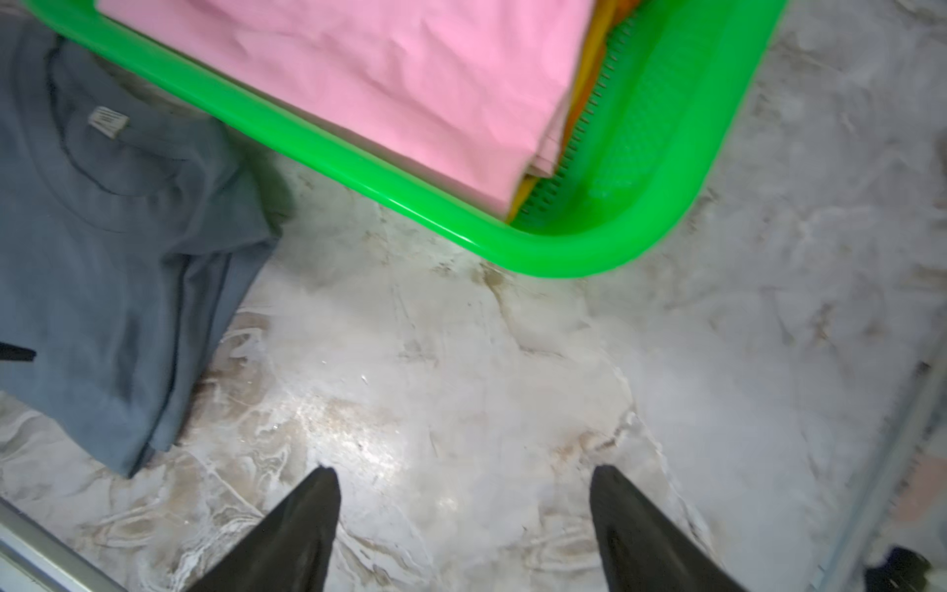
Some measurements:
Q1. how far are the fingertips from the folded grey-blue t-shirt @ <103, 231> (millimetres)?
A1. 323 millimetres

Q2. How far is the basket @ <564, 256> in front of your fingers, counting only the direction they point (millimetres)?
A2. 76 millimetres

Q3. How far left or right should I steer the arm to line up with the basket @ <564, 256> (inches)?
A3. right 1.6 inches

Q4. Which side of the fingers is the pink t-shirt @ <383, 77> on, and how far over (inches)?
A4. left 1.8 inches

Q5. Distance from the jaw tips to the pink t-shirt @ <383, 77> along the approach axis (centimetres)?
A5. 14.7 centimetres

